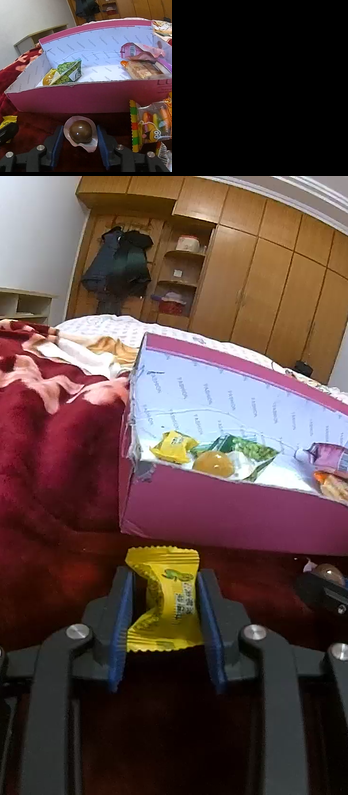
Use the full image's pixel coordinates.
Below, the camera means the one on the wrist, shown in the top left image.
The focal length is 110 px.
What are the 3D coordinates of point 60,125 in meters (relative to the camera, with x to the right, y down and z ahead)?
(-0.028, 0.043, 0.107)

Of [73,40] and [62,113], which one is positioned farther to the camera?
[73,40]

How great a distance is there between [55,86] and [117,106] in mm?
68

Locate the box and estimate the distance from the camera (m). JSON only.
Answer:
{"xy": [89, 99], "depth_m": 0.110}

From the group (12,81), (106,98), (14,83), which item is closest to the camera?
(106,98)

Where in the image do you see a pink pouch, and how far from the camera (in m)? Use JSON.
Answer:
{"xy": [138, 51], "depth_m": 0.139}

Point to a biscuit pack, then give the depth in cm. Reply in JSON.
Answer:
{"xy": [141, 69], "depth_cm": 13.9}

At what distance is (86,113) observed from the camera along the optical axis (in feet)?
0.412

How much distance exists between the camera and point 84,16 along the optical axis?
2.822m

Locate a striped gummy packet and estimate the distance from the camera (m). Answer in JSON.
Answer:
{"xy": [158, 124], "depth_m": 0.073}

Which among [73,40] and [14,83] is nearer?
[14,83]

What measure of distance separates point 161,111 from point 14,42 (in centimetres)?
181.9

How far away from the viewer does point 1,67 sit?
1.116 m

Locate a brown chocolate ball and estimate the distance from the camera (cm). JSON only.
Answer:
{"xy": [80, 133], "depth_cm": 9.9}

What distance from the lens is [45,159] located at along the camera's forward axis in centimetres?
6.0

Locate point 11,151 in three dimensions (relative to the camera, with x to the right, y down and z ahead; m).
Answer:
(-0.101, 0.085, 0.099)

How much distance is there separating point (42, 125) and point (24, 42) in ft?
5.087

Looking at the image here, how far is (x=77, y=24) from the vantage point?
315.6cm

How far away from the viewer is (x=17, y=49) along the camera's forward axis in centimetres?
134.5

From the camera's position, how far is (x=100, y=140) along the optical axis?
89mm

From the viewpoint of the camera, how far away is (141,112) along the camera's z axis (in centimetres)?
8.6

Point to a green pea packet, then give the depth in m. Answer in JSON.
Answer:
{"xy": [68, 72], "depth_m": 0.170}

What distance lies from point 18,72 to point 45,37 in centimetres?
19.9
